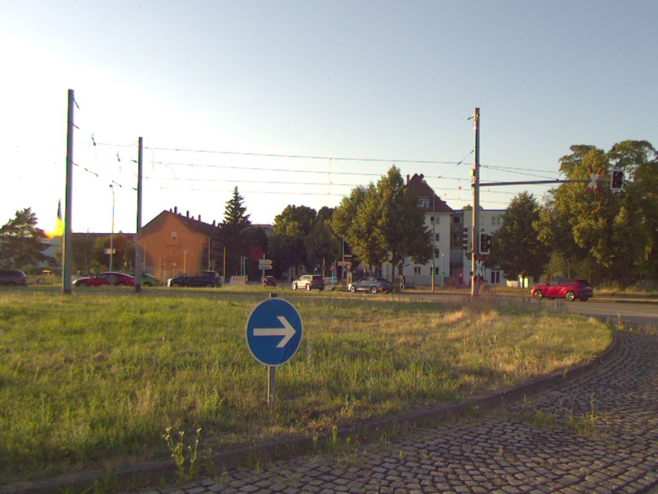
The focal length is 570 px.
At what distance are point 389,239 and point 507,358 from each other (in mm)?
49230

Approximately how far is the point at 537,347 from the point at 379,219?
47.2m

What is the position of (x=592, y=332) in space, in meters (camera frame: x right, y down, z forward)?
(5.38, 1.68, 11.56)

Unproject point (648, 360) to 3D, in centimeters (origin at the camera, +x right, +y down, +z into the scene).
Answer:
(504, 171, 891)

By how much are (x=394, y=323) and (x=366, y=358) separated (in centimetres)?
442

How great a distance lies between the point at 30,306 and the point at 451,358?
31.4 ft

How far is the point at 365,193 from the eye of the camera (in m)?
59.2

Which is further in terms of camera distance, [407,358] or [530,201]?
[530,201]

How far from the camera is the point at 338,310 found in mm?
15115

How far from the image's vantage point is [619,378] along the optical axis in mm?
7243

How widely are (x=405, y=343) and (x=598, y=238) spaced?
39353mm

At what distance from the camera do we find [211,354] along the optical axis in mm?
7347

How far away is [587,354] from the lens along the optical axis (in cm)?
844

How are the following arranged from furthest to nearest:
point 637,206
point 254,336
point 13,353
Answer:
point 637,206
point 13,353
point 254,336

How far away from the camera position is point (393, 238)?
59.5 m

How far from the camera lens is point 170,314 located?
11.9 m

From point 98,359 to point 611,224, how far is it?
146 feet

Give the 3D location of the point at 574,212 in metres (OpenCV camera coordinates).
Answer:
(19.76, -2.63, 45.74)

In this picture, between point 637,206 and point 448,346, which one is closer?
point 448,346

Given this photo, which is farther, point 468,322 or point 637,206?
point 637,206

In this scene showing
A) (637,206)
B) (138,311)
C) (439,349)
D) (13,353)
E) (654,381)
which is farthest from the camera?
(637,206)

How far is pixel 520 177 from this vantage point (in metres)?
26.9

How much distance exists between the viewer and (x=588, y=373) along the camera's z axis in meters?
7.55
